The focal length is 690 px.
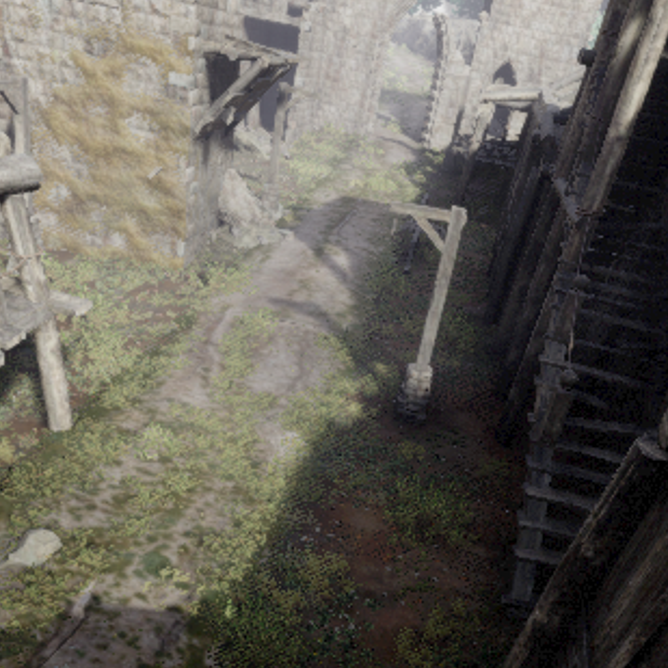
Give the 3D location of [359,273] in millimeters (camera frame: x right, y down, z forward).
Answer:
(897, -1894, 24238)

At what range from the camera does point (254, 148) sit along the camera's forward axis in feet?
120

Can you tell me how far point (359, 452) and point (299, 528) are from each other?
118 inches

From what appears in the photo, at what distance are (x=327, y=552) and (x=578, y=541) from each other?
493 centimetres

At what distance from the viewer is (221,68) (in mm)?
23637

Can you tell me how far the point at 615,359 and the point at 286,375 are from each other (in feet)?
25.6

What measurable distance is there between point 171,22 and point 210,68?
2.27 metres

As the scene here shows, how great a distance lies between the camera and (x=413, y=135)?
45.9m

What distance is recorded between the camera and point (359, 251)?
26191 mm

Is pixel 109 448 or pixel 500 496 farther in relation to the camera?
pixel 500 496

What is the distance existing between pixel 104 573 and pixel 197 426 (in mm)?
4587

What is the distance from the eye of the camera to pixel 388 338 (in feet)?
66.4

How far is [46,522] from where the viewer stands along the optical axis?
10865mm

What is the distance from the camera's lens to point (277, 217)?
93.7ft

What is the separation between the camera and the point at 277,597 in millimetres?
10034

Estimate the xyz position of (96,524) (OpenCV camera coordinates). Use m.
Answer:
(-3.89, 3.15, 11.01)

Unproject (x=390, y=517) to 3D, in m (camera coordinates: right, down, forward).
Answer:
(1.05, 3.47, 12.52)

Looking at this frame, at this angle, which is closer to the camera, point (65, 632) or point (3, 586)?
point (65, 632)

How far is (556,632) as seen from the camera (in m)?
7.47

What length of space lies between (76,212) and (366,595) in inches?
641

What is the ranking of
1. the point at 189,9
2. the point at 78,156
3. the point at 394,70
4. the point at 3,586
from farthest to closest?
1. the point at 394,70
2. the point at 78,156
3. the point at 189,9
4. the point at 3,586

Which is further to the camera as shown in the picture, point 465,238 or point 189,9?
point 465,238

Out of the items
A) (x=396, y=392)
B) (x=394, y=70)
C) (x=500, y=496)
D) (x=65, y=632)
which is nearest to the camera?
(x=65, y=632)
